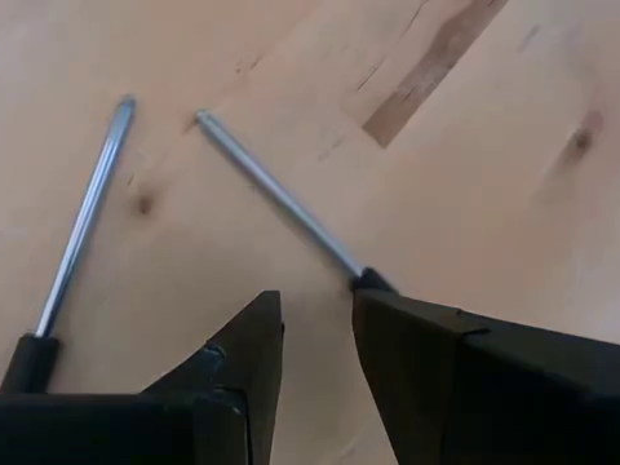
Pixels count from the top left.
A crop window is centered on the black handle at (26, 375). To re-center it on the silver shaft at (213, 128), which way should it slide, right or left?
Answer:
right
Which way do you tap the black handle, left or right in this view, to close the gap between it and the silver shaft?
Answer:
right
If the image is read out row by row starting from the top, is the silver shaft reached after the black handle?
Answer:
no
